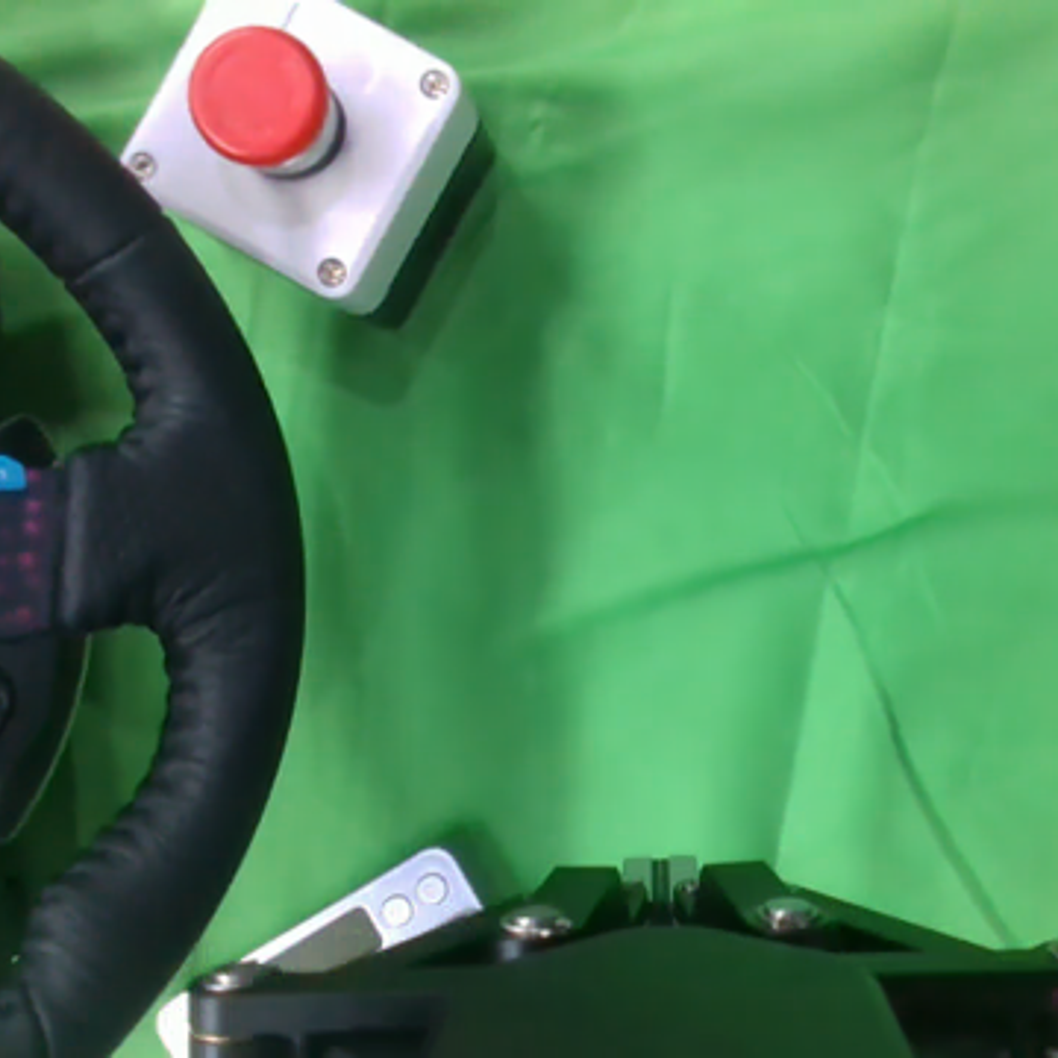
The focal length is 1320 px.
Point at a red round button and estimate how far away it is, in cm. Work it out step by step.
Pixel: (310, 148)
Edges: (197, 133), (325, 74)
Apparent size = √((325 − 197)² + (133 − 74)²) = 141 px
True size ≈ 3.4 cm
Depth = focal length × true size ÷ apparent size = 1320 × 3.4 ÷ 141 = 31.8 cm
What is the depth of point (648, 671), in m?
0.42
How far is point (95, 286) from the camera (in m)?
0.32
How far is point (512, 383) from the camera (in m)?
0.42
